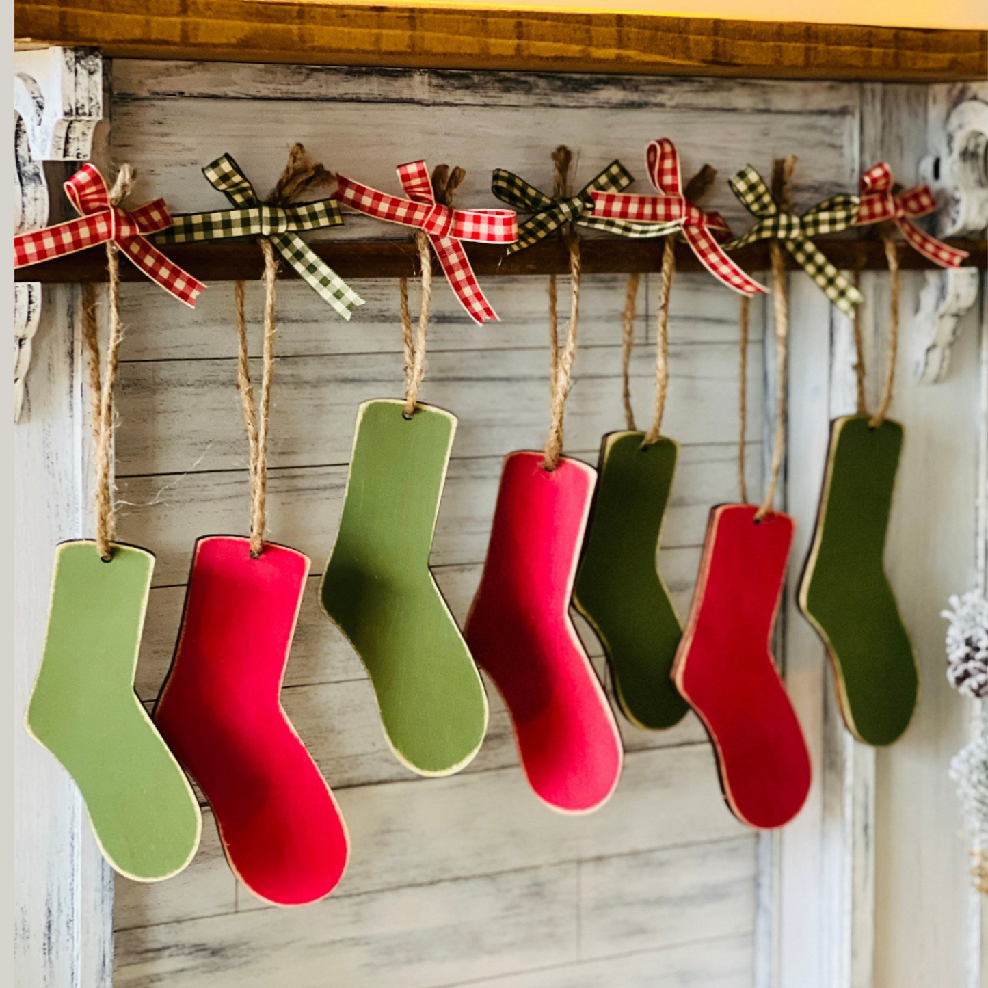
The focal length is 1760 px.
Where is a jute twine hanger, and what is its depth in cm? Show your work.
Position in the image: (251, 411)
Edge pixels: (251, 556), (295, 144)
Size in the image = sqrt((295 - 251)^2 + (556 - 144)^2) = 414 px
Actual size ≈ 13.8 cm
Distance from the camera = focal length * actual size / size in the image = 1760 * 13.8 / 414 = 58.7 cm
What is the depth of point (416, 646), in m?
0.61
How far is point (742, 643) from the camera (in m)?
0.66
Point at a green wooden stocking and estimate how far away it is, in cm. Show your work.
Position in the image: (403, 590)
Edge pixels: (379, 400), (430, 774)
Size in the image = sqrt((430 - 379)^2 + (774 - 400)^2) = 377 px
Actual size ≈ 13.0 cm
Distance from the camera = focal length * actual size / size in the image = 1760 * 13.0 / 377 = 60.7 cm
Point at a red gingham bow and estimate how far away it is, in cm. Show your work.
Position in the image: (104, 230)
Edge pixels: (16, 236), (204, 286)
Size in the image = sqrt((204 - 16)^2 + (286 - 236)^2) = 195 px
Actual size ≈ 6.1 cm
Distance from the camera = focal length * actual size / size in the image = 1760 * 6.1 / 195 = 55.1 cm
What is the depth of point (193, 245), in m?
0.58
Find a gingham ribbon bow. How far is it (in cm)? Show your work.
Position in the image: (270, 229)
Edge pixels: (202, 172), (363, 301)
Size in the image = sqrt((363 - 202)^2 + (301 - 172)^2) = 206 px
Actual size ≈ 6.7 cm
Distance from the camera = focal length * actual size / size in the image = 1760 * 6.7 / 206 = 57.2 cm
